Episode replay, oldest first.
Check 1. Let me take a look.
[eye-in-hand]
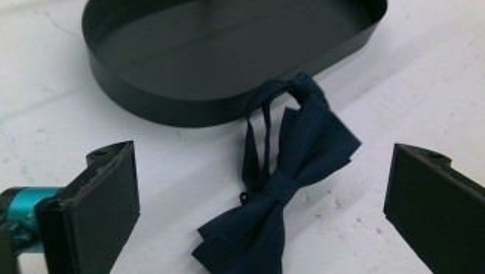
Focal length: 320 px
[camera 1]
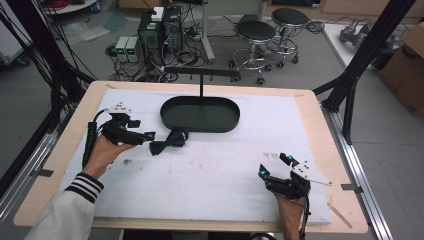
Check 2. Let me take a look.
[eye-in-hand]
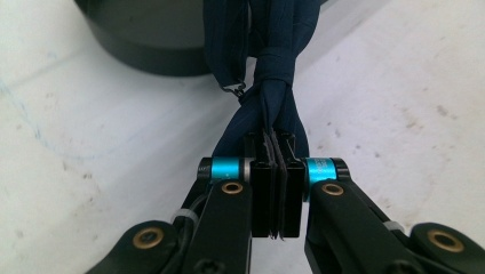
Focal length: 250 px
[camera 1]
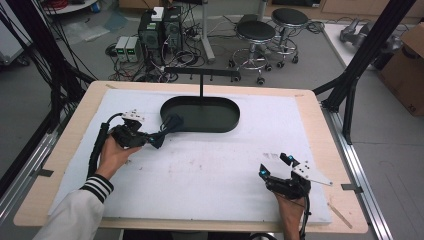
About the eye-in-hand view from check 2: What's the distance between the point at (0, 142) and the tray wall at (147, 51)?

10.4 centimetres

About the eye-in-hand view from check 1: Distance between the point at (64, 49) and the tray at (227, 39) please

13.3 centimetres

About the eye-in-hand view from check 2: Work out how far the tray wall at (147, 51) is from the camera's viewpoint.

15.8 centimetres

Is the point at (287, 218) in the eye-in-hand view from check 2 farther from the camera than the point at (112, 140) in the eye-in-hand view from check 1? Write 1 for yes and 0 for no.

0

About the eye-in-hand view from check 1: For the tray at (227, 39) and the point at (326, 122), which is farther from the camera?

the tray at (227, 39)

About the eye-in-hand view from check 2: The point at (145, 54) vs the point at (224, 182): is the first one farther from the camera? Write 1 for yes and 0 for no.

1

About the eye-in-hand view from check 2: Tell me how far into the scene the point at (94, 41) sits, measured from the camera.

18.7 centimetres

